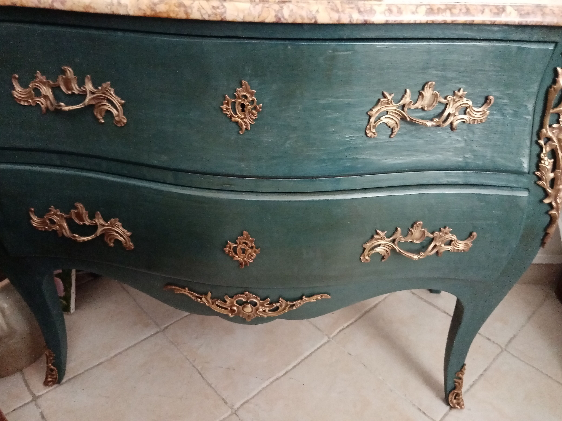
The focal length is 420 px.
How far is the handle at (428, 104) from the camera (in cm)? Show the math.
Endpoints: (367, 113), (493, 101)
Actual size ≈ 18.9 cm
Apparent size = √((493 - 367)² + (113 - 101)²) = 127 px
Distance = focal length × actual size / apparent size = 420 × 18.9 / 127 = 62.5 cm
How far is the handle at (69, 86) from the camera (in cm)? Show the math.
Endpoints: (12, 82), (124, 102)
Actual size ≈ 17.4 cm
Apparent size = √((124 - 12)² + (102 - 82)²) = 114 px
Distance = focal length × actual size / apparent size = 420 × 17.4 / 114 = 64.1 cm
